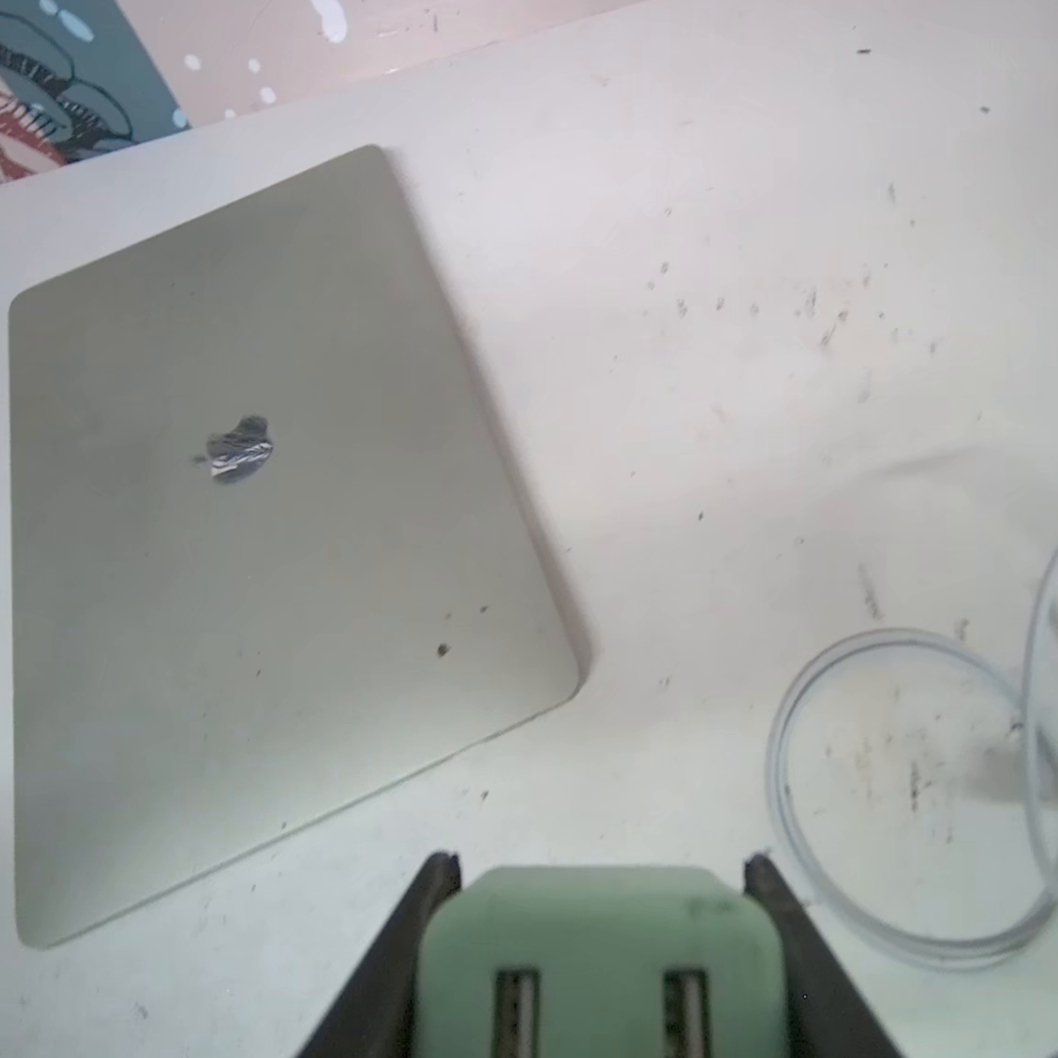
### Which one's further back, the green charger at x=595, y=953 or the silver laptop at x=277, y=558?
silver laptop

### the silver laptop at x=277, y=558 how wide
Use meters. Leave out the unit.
0.219

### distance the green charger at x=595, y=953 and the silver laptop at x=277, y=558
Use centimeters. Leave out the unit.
23.7

